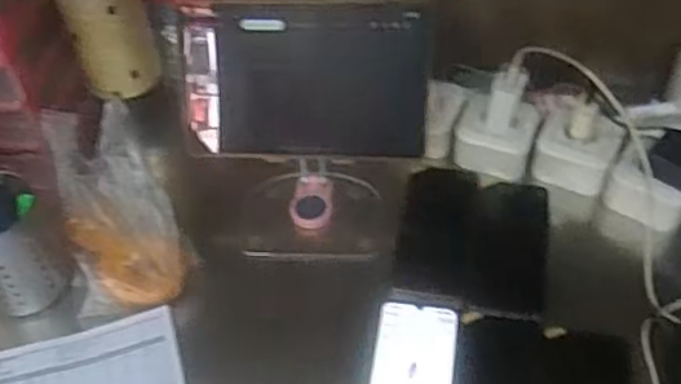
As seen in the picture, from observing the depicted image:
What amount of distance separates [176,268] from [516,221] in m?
0.38

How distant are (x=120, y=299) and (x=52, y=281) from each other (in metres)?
0.08

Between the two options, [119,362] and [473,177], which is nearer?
[119,362]

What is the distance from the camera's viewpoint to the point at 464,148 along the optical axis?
85.4cm

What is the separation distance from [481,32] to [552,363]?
1.553 feet

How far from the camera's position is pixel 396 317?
2.424ft

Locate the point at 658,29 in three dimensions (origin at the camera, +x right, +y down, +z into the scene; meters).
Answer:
(0.362, -0.186, 0.874)

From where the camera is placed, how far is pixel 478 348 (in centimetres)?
72.2

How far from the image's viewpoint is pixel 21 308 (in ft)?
2.52

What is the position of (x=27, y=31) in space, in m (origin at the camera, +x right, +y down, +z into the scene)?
(-0.343, -0.176, 0.818)

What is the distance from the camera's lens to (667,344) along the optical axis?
0.70 m

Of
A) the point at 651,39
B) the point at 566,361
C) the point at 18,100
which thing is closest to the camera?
the point at 566,361

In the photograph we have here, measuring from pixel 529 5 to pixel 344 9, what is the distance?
1.073 ft

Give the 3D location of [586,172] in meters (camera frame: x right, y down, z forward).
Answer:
(0.267, -0.021, 0.832)

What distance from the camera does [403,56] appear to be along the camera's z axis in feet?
2.44

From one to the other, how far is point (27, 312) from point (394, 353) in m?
0.38

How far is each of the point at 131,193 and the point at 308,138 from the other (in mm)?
190

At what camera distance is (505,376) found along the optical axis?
2.322ft

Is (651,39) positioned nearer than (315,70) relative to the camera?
No

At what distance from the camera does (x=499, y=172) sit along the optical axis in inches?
33.41

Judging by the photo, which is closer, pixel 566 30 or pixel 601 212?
pixel 601 212

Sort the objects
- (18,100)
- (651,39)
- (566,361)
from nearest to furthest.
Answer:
1. (566,361)
2. (18,100)
3. (651,39)

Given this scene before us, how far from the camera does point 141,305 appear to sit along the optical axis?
757 millimetres
